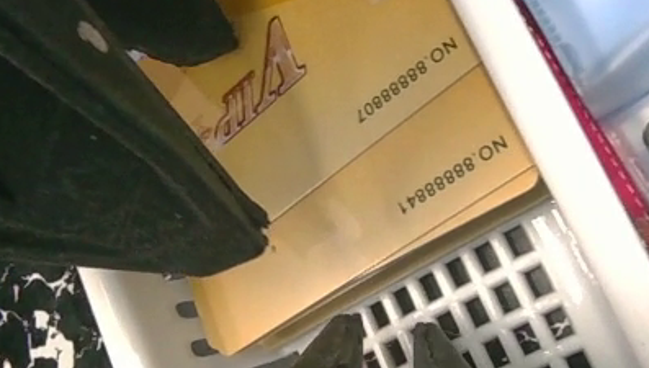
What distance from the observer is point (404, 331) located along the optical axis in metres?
0.158

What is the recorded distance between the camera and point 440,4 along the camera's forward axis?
0.134 meters

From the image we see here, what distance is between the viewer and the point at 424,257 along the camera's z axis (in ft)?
0.473

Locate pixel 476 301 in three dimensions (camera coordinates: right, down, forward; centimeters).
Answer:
(3.4, 2.6, 15.2)

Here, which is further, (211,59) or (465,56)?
(211,59)

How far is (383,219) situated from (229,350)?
49mm

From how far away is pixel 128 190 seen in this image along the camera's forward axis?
0.097 metres

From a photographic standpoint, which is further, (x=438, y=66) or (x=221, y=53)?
(x=221, y=53)

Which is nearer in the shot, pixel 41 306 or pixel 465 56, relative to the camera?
pixel 465 56

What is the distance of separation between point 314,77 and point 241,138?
0.074 ft

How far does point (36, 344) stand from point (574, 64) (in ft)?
0.631

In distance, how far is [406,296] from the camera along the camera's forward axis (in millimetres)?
161

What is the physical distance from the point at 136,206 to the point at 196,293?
2.69 inches

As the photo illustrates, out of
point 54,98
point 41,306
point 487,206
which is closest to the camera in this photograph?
point 54,98

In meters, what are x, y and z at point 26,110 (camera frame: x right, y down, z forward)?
(-0.034, -0.008, 0.087)

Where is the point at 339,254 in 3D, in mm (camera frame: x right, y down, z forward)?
(3, 14, 144)

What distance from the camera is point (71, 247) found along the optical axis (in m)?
0.103

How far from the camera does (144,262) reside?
107mm

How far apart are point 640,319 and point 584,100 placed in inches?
1.96

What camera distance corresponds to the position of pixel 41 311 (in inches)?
9.32

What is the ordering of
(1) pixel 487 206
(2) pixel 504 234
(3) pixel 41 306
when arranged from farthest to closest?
(3) pixel 41 306, (2) pixel 504 234, (1) pixel 487 206

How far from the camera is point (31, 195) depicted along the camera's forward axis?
9.6 cm

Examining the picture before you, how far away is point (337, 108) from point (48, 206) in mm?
65
